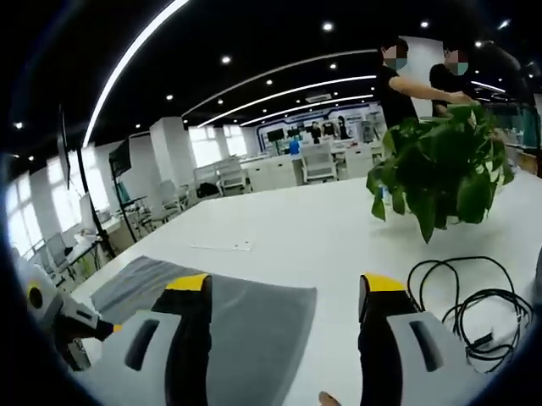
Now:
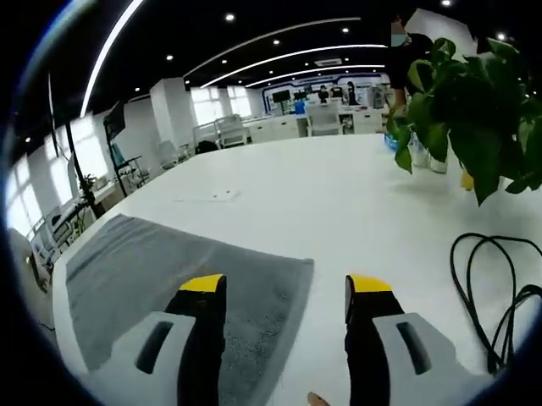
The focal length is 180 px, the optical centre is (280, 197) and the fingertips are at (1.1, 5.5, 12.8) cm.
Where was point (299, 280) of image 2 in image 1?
[306, 304]
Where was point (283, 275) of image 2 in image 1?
[294, 301]
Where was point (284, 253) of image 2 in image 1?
[295, 285]
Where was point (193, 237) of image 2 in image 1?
[228, 278]
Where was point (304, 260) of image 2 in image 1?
[310, 288]
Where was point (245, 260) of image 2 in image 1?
[266, 292]
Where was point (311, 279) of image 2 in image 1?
[315, 303]
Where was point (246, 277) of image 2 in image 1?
[267, 304]
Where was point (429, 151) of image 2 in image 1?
[393, 207]
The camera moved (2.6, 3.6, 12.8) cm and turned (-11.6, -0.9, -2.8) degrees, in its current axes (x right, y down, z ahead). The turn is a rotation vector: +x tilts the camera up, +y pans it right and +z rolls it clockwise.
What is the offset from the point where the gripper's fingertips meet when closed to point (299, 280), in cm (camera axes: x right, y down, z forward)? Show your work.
Same point in image 1: (306, 304)
Lens distortion: too large to triangulate
Depth by eye ≈ 18.0 cm
Right of the camera ≈ 2.0 cm
Down from the camera ≈ 9.0 cm
From the fingertips = (right, down, depth) - fingertips = (2.0, 9.0, 18.0) - (1.1, 5.5, 12.8) = (0.9, 3.5, 5.2) cm
Between the fingers? no
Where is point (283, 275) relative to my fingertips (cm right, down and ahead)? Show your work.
Same point in image 1: (294, 301)
Lens distortion: too large to triangulate
Depth by eye ≈ 19.0 cm
Right of the camera ≈ 0.3 cm
Down from the camera ≈ 8.8 cm
From the fingertips = (right, down, depth) - fingertips = (0.3, 8.8, 19.0) - (1.1, 5.5, 12.8) = (-0.8, 3.3, 6.2) cm
Between the fingers? no
